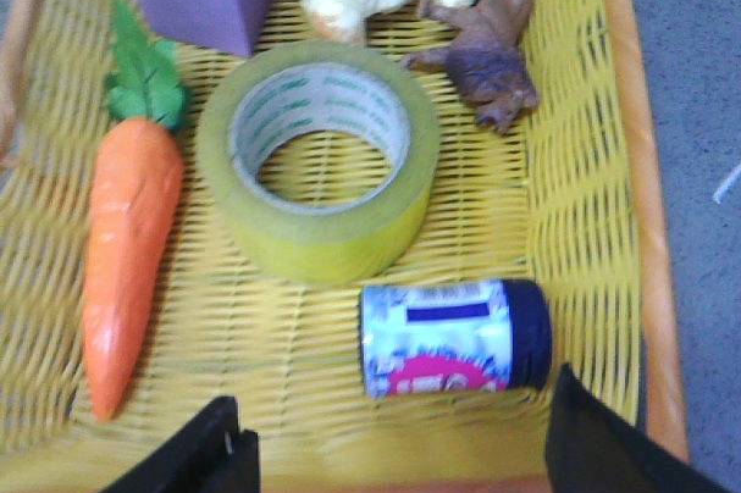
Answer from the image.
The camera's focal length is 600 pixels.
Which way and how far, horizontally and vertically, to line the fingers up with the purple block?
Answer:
Getting the TCP in line with the purple block takes 9 centimeters left and 8 centimeters up.
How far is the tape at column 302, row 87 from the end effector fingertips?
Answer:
The tape lies roughly 23 centimeters from the fingertips.
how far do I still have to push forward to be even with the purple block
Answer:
Along the gripper's pointing direction, the purple block lies ahead of the fingertips by 25 centimeters.
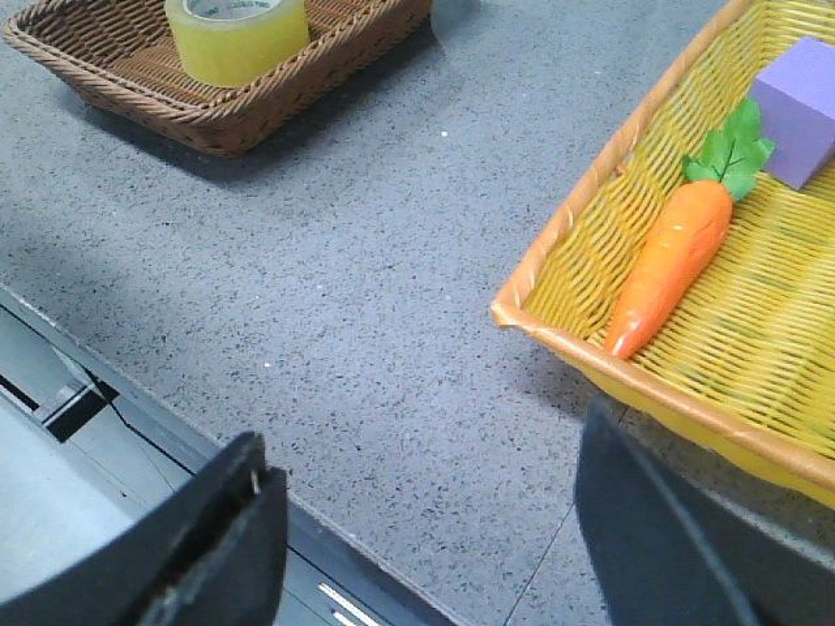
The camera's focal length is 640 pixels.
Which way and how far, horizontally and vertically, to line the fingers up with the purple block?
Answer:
Getting the TCP in line with the purple block takes 22 centimeters right and 5 centimeters up.
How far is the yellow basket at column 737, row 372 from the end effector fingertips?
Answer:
The yellow basket lies roughly 28 centimeters from the fingertips.
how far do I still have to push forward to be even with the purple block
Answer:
Along the gripper's pointing direction, the purple block lies ahead of the fingertips by 31 centimeters.
